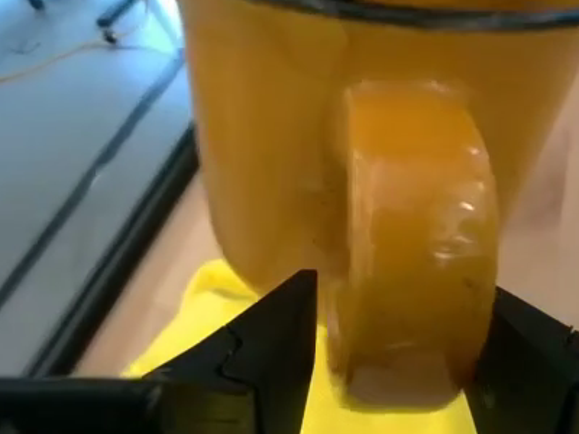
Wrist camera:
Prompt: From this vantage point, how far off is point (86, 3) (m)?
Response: ~3.068 meters

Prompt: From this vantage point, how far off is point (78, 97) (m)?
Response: ~2.420 meters

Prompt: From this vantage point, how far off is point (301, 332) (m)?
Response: ~0.072 meters

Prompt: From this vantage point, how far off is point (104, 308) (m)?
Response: ~0.359 meters

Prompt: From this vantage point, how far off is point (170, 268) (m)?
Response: ~0.365 meters

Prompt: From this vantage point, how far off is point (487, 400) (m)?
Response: ~0.079 meters

